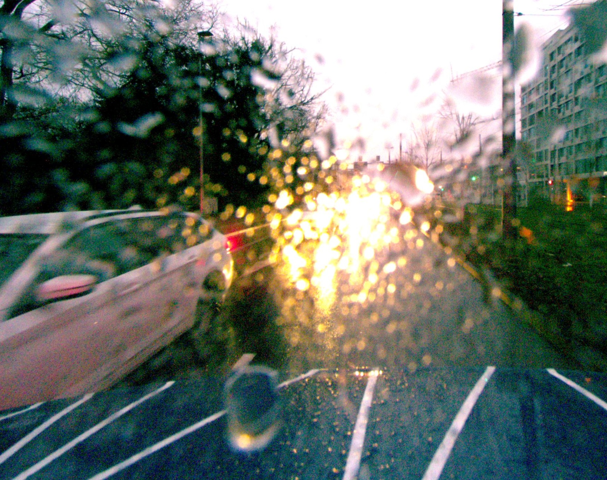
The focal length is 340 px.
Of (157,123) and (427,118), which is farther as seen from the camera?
(427,118)

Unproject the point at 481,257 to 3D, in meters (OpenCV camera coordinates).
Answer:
(4.22, 0.45, 7.53)

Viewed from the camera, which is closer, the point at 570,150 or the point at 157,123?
the point at 157,123

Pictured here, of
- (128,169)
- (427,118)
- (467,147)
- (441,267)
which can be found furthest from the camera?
(427,118)

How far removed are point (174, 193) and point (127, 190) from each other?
24.8ft

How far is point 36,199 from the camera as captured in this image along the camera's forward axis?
10.0 m

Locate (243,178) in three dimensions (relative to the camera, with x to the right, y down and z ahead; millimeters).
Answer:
(-3159, -3506, 20245)

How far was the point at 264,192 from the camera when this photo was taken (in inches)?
1007

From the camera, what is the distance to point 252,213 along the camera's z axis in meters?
20.6

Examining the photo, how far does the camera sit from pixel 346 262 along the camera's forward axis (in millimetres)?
8783

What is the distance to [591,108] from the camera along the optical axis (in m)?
45.5

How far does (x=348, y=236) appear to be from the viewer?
13.7m

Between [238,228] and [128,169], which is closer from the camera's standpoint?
[128,169]

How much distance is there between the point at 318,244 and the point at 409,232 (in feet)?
13.5

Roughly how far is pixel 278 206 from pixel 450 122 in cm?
1961

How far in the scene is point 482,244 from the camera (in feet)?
30.9

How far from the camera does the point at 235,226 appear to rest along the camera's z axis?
18.5m

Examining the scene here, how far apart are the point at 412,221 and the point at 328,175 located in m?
48.8

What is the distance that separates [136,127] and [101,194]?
3232mm

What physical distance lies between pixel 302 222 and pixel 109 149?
22.7 feet

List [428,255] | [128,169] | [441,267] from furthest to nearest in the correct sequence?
1. [128,169]
2. [428,255]
3. [441,267]

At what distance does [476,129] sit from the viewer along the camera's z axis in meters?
12.0

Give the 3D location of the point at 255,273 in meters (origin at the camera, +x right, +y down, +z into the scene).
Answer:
(-0.97, 0.72, 8.25)
